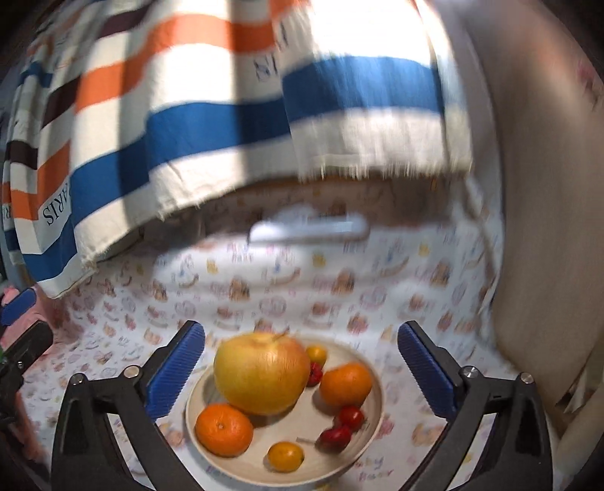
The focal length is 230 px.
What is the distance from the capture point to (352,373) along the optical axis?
0.183 metres

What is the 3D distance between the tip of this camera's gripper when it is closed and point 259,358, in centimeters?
6.7

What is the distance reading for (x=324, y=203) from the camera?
369 millimetres

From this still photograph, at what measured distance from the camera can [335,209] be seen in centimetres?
36.2

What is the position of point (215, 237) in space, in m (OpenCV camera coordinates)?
(-0.132, -0.026, 0.335)

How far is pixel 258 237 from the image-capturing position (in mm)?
270

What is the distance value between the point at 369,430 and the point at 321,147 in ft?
0.824

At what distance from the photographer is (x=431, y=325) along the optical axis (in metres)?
0.277

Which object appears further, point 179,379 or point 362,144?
point 362,144

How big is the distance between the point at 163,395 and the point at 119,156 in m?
0.290

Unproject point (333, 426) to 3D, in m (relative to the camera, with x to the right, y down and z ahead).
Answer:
(0.028, 0.150, 0.162)

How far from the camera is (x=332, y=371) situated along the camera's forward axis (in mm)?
191

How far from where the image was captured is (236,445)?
13.5cm

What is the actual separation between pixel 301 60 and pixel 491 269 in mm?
346

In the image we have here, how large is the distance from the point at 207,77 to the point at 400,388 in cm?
41.7

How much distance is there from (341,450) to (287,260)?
0.681ft

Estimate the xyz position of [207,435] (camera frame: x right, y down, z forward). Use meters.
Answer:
(-0.077, 0.148, 0.135)

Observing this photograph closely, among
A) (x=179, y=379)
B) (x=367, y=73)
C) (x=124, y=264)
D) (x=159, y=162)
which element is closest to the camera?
(x=179, y=379)

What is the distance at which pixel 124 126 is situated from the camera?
198mm

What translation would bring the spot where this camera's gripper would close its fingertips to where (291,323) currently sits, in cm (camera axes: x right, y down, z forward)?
(-1.5, 5.8, 18.0)

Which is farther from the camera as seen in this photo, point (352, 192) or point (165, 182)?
point (352, 192)

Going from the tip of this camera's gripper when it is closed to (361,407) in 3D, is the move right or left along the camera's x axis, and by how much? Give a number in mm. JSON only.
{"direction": "right", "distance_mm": 55}

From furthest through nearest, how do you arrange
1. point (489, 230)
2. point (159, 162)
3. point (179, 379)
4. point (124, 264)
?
point (124, 264) → point (489, 230) → point (159, 162) → point (179, 379)

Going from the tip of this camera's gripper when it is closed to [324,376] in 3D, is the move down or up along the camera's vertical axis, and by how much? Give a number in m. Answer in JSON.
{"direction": "down", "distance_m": 0.076}

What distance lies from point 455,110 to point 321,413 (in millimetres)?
313

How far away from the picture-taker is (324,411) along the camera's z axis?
18.9 centimetres

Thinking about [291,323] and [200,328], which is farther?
[291,323]
